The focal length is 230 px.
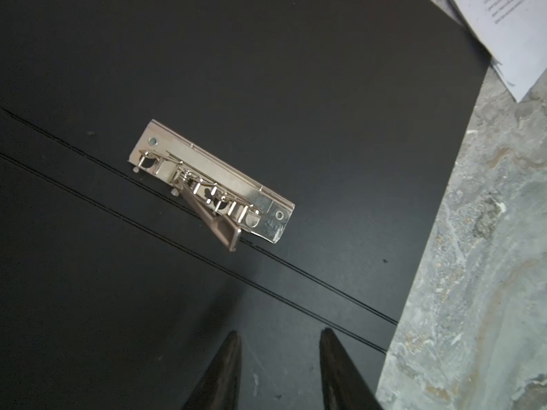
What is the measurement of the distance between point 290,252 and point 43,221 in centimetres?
13.8

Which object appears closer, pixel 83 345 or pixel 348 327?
pixel 83 345

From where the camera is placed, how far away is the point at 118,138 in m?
0.137

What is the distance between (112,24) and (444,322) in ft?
0.962

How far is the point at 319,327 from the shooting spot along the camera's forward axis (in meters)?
0.149

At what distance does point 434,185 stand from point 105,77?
23.4 centimetres

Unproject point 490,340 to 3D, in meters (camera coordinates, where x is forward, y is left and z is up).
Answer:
(0.176, -0.174, -0.102)

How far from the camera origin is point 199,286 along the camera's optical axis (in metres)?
0.138

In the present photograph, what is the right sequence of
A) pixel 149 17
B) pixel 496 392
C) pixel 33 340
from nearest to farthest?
pixel 33 340 < pixel 149 17 < pixel 496 392

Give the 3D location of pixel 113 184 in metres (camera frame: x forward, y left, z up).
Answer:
(0.135, 0.091, 0.011)

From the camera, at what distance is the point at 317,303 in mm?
150

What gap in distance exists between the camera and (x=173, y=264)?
13.6 centimetres

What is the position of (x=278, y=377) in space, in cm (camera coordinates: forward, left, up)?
(14.1, -0.3, -10.1)

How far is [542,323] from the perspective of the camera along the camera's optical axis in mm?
187

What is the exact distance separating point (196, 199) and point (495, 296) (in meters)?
0.241

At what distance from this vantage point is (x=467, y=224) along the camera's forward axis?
0.596 ft

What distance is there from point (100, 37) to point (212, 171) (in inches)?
3.82

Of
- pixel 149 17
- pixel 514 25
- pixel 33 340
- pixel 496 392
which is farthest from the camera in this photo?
pixel 514 25

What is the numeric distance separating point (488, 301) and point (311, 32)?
23.9 cm

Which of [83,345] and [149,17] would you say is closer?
[83,345]

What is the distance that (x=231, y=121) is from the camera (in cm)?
15.1

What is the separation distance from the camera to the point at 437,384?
0.164 meters

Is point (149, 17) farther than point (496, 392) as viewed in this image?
No
